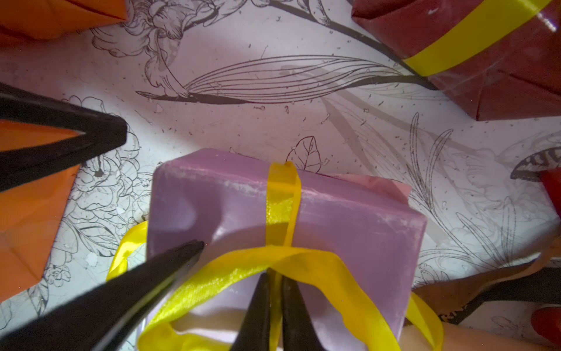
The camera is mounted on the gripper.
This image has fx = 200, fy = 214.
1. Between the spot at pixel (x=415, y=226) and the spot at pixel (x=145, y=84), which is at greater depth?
the spot at pixel (x=145, y=84)
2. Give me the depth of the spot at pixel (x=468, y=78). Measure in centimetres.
12.7 centimeters
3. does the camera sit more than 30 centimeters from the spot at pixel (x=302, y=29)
no
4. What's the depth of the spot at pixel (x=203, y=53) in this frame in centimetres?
16.7 centimeters
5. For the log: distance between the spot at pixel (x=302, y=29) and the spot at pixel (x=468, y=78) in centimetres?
12.1 centimeters
